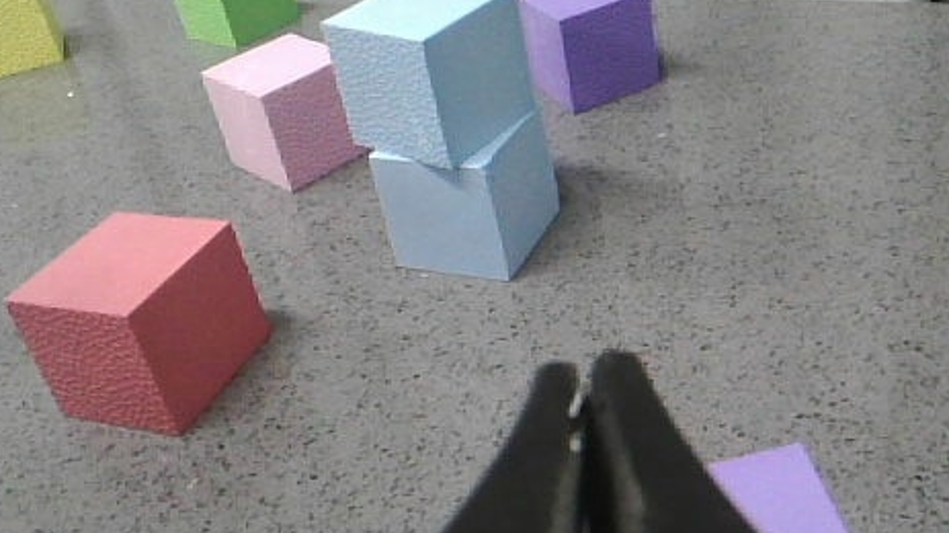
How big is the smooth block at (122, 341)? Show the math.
Real span ≈ 8.9 cm
Edges: (56, 394), (239, 250)
Span in pixels = sqrt((239 - 56)^2 + (394 - 250)^2) = 233 px
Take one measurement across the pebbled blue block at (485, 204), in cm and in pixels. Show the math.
Real span ≈ 8.0 cm
Edges: (389, 229), (556, 186)
Span in pixels = sqrt((556 - 389)^2 + (229 - 186)^2) = 172 px
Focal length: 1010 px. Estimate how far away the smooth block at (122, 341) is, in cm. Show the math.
Depth = focal length * real span / span in pixels = 1010 * 8.9 / 233 = 38.6 cm
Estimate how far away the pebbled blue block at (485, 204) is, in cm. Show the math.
Depth = focal length * real span / span in pixels = 1010 * 8.0 / 172 = 47.0 cm
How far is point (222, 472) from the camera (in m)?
0.376
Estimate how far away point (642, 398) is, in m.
0.102
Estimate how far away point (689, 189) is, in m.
0.498
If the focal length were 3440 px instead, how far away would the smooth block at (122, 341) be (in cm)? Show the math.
Depth = focal length * real span / span in pixels = 3440 * 8.9 / 233 = 131.4 cm
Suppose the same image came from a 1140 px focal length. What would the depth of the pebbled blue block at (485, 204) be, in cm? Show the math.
Depth = focal length * real span / span in pixels = 1140 * 8.0 / 172 = 53.0 cm
